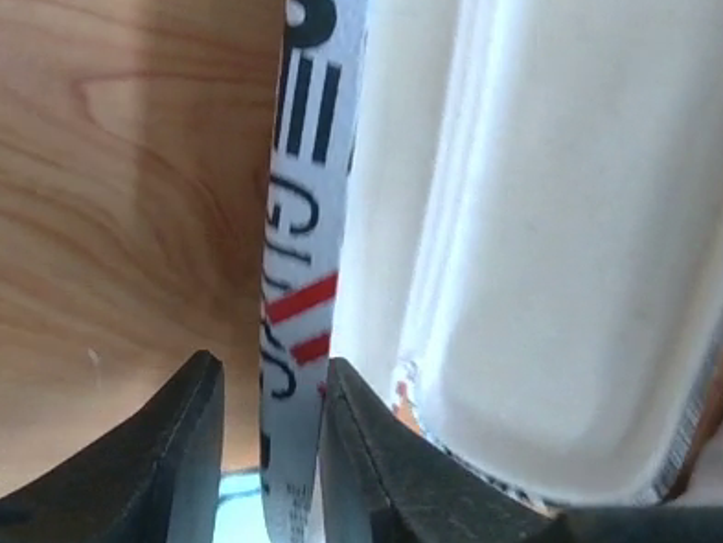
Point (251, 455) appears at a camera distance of 0.183 meters.
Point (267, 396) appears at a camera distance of 0.135 meters.
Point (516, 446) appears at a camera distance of 0.187 meters.
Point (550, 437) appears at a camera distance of 0.185 meters.
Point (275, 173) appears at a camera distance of 0.121 meters.
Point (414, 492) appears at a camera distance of 0.085 meters.
